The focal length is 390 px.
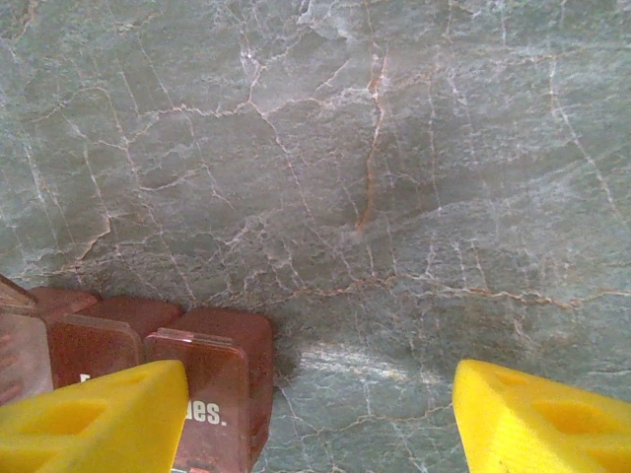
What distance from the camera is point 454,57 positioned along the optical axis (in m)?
0.088

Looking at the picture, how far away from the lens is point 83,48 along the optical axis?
0.353 ft

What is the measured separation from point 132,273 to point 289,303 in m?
0.051

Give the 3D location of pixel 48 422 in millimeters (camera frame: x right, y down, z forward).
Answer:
(-48, 33, 67)

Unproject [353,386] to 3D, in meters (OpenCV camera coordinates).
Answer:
(0.010, 0.044, 0.109)

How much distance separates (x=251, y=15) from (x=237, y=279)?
0.070m

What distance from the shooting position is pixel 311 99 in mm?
96

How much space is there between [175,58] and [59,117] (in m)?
0.042

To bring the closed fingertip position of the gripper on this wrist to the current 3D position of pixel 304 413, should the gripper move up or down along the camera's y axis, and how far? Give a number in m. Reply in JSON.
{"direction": "down", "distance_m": 0.019}

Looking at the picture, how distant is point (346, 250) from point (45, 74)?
102 mm

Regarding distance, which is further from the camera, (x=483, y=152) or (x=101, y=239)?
(x=101, y=239)

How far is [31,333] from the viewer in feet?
0.341

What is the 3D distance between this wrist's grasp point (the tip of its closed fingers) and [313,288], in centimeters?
2.4

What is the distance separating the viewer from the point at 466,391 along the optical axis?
3.42 inches

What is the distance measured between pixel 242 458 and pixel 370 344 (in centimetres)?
4.3

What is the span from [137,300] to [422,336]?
8.4 cm

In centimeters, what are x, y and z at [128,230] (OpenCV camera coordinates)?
(-5.8, -0.1, 11.6)

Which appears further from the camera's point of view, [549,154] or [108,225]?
[108,225]

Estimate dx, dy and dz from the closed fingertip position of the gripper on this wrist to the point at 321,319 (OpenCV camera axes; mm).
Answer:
(0, -11, 14)

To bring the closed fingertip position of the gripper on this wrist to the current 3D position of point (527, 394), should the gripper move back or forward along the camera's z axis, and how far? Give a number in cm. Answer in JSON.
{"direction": "back", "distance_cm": 2.1}

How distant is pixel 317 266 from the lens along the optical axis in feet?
0.343

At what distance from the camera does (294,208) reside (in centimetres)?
10.3

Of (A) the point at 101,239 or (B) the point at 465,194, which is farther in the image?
(A) the point at 101,239

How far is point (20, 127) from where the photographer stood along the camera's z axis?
11.7 centimetres

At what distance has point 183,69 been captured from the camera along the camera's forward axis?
10.2 cm
